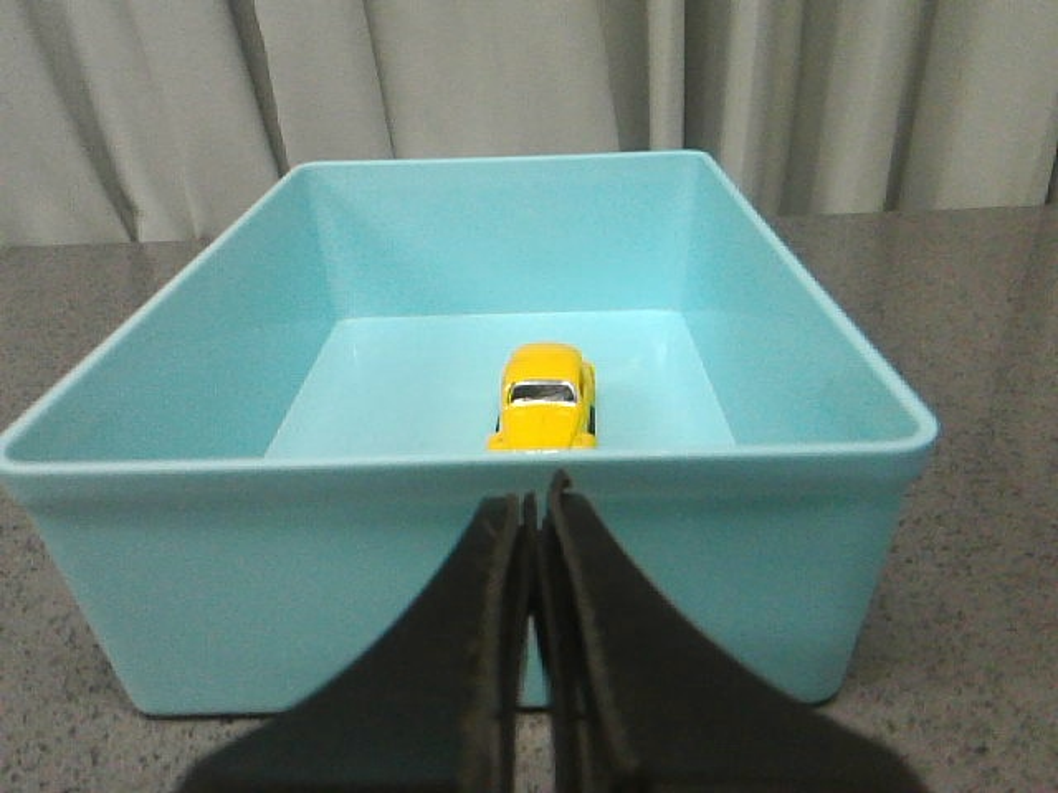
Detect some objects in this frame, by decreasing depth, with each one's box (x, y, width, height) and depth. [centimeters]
white curtain: [0, 0, 1058, 245], 63.8 cm
yellow toy car: [488, 342, 109, 109], 35.3 cm
light blue plastic bin: [0, 152, 936, 562], 19.9 cm

